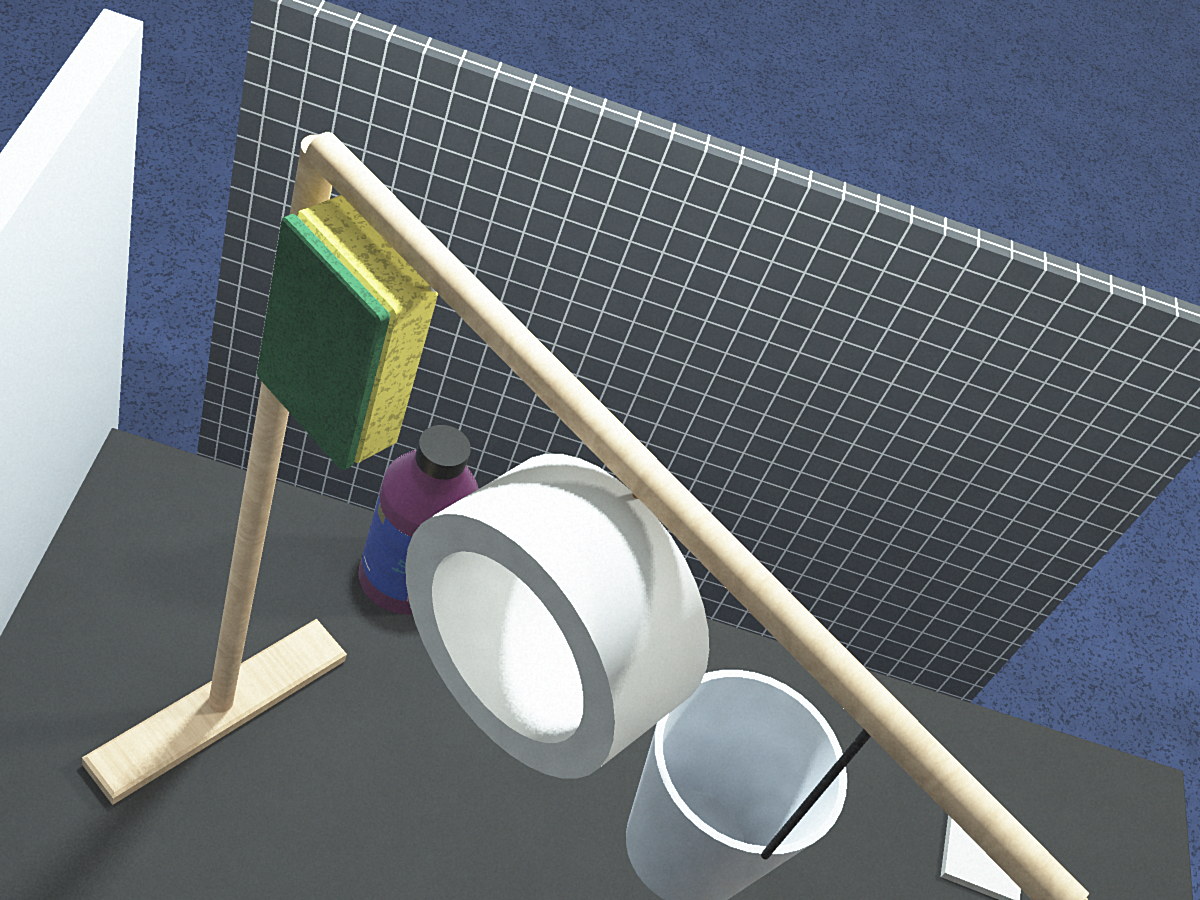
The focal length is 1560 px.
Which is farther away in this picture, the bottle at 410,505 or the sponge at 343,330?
The bottle.

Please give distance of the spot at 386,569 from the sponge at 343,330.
~39.7 centimeters.

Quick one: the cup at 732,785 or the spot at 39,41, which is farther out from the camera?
The spot at 39,41.

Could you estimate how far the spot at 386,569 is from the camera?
~95.1 centimeters.

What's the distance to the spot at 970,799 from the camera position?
~47.4 centimeters.

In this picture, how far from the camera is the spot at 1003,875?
~97.5 centimeters.

